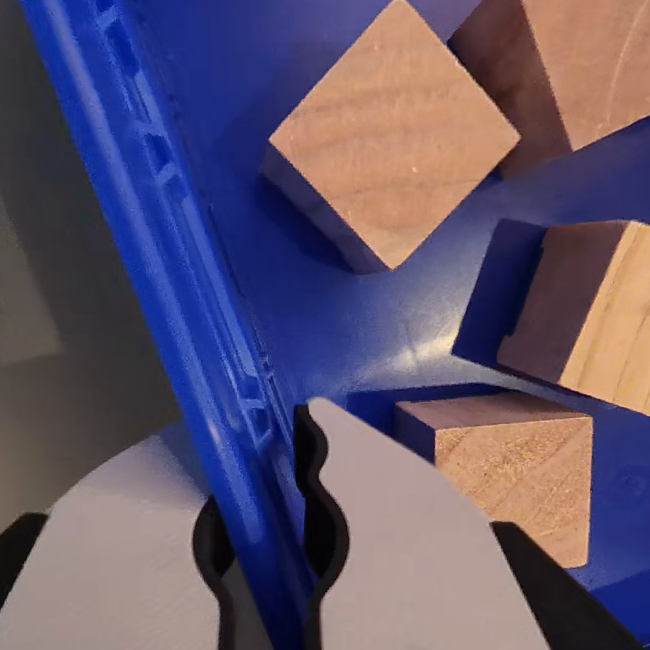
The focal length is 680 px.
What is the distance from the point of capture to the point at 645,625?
21.1 cm

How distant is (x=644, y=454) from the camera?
8.25 inches

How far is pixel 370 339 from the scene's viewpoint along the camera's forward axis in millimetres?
193

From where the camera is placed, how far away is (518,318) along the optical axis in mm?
199

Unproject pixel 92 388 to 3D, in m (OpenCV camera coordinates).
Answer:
(-0.066, 0.019, 0.186)

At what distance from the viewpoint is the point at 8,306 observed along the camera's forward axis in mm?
181

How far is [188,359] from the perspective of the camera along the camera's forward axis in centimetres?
9.5

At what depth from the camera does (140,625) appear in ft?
0.23

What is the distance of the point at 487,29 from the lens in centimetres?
17.2

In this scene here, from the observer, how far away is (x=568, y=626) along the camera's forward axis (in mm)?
77
